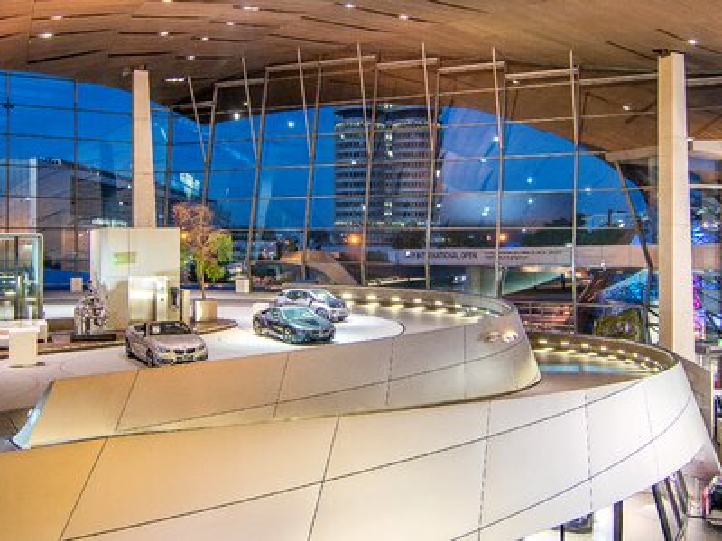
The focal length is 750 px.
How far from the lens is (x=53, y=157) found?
35.9 m

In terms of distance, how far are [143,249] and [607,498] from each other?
49.4 ft

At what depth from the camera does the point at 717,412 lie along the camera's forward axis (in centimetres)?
2035

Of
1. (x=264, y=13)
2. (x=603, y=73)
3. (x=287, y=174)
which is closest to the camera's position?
(x=264, y=13)

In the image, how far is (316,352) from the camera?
12135 millimetres

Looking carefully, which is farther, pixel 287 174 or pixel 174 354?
pixel 287 174

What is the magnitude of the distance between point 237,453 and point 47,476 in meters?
1.55

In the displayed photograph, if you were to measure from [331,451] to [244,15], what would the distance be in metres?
17.0

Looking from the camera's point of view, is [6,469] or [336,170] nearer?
[6,469]

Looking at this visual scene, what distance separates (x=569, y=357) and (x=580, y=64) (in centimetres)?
1086

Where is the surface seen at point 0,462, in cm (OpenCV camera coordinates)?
(-261, 140, 556)

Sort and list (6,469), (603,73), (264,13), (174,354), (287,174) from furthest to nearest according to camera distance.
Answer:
(287,174) → (603,73) → (264,13) → (174,354) → (6,469)

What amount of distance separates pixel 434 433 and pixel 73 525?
3.53m

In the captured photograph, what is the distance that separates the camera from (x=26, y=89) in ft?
115

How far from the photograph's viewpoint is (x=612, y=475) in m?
9.38

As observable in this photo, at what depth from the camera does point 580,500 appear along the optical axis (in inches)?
347

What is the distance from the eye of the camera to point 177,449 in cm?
639

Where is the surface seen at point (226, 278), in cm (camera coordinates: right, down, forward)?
(-634, 38, 3574)

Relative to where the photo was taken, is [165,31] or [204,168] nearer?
[165,31]

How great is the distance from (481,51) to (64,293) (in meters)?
20.6

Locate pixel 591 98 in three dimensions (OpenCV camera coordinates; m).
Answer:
(8.33, -6.24, 26.78)

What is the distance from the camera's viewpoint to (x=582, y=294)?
87.2 feet

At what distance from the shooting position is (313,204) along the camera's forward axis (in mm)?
31551
